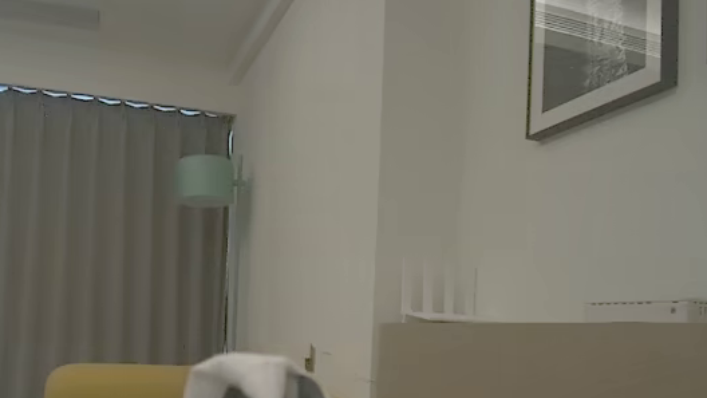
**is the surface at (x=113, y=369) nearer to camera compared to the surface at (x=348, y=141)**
no

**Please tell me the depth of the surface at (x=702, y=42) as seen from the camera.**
approx. 4.5 feet

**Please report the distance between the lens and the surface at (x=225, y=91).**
approx. 12.9 feet

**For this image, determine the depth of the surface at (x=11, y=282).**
approx. 10.7 feet

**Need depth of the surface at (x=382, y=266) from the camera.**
approx. 6.3 feet

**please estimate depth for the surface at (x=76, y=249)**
approx. 11.3 feet

